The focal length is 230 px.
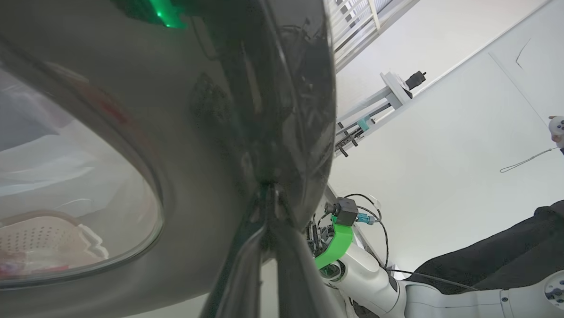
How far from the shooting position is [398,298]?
15.37 inches

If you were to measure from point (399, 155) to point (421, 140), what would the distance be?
5.50 inches

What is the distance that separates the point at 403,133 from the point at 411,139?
5.5 cm

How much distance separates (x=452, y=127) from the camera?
120.9 centimetres

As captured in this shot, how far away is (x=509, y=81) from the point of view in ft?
3.566

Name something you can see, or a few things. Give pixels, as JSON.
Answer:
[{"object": "white controller", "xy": [559, 125]}]

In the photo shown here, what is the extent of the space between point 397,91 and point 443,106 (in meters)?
0.253

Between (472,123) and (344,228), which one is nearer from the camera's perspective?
(344,228)

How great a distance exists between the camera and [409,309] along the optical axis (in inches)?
15.13

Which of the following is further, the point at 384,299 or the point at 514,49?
the point at 514,49

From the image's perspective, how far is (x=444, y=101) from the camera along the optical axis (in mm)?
1204

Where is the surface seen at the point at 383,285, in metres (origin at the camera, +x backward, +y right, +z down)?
(-0.392, 0.169, 0.211)

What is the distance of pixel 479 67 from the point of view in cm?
112.1

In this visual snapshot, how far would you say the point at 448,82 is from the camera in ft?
3.876

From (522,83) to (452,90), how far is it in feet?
0.971

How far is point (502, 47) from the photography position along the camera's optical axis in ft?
3.487

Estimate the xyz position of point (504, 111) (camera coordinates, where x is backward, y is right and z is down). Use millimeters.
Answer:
(-1117, 1100, -235)
